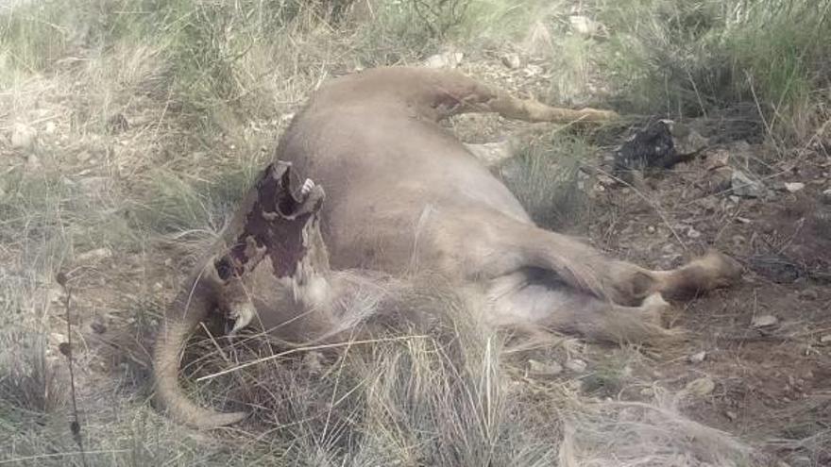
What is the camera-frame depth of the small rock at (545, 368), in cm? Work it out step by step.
Edge pixels: (528, 365), (562, 370)
True size across the view: about 10.5 cm
Apparent size = sqrt((562 - 528)^2 + (370 - 365)^2) = 34 px
Focal length: about 1280 px
Distance from the camera = focal length * true size / apparent size = 1280 * 10.5 / 34 = 395.3 cm
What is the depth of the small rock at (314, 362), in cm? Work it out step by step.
Edge pixels: (313, 350), (313, 374)
True size across the view: about 7.1 cm
Apparent size = 374 - 350 = 24 px
Distance from the camera = focal length * true size / apparent size = 1280 * 7.1 / 24 = 378.7 cm
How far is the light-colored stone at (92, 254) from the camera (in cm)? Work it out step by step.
Edge pixels: (76, 259), (112, 251)
True size across the view: about 14.4 cm
Apparent size = sqrt((112 - 76)^2 + (259 - 251)^2) = 37 px
Distance from the camera = focal length * true size / apparent size = 1280 * 14.4 / 37 = 498.2 cm
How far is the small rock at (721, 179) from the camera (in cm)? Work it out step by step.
Edge pixels: (719, 167), (719, 192)
True size across the view: about 9.5 cm
Apparent size = 192 - 167 = 25 px
Distance from the camera = focal length * true size / apparent size = 1280 * 9.5 / 25 = 486.4 cm
